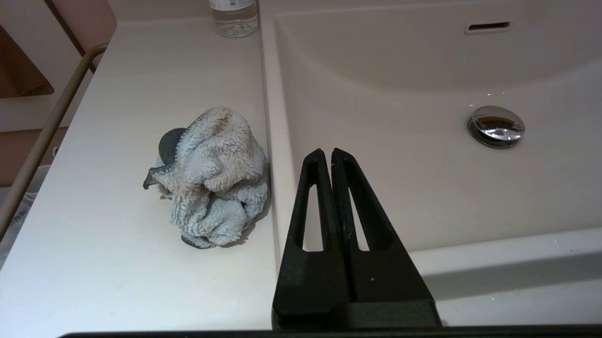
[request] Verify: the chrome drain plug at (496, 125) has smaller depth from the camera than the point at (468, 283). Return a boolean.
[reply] false
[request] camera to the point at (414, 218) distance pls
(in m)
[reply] It's about 0.287 m away.
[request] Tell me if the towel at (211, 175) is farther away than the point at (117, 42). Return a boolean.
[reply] false
